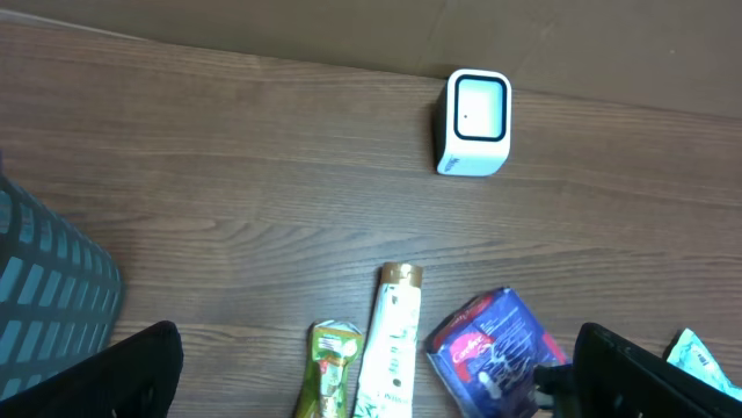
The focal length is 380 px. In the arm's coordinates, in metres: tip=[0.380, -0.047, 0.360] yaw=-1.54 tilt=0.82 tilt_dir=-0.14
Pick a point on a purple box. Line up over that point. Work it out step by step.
Purple box: at (490, 341)
Spot straight below the gripper: (314, 344)
Offset right in the picture ≈ 0.189 m
Offset up in the picture ≈ 0.005 m
Picture right, in the arm's axes = (cos(yaw), sin(yaw)) = (cos(-1.54), sin(-1.54)) = (0.031, -1.000)
Picture up, in the arm's axes = (-sin(yaw), cos(yaw)) = (1.000, 0.031)
Move = offset right · picture right + offset up · picture up = 0.189 · (0.031, -1.000) + 0.005 · (1.000, 0.031) = (0.011, -0.189) m
Target = tip + move = (0.380, -0.047) + (0.011, -0.189) = (0.391, -0.236) m
Length of the move = √(0.011² + (-0.189)²) = 0.189 m
Already lined up (within 0.02 m)? 0.189 ≥ 0.02, so no
